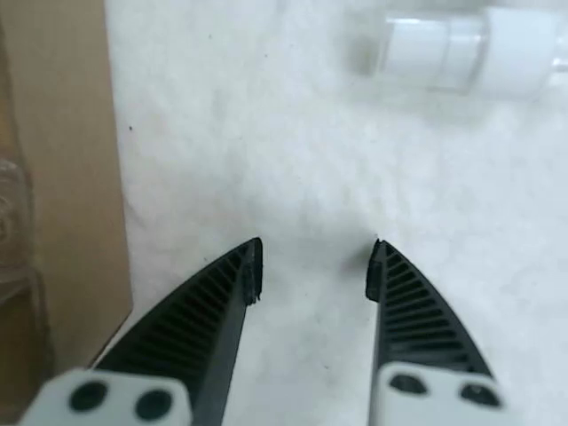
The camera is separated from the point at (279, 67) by 11.3 centimeters.
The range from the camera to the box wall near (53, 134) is 7.7 centimeters.
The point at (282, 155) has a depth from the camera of 11.8 centimeters.
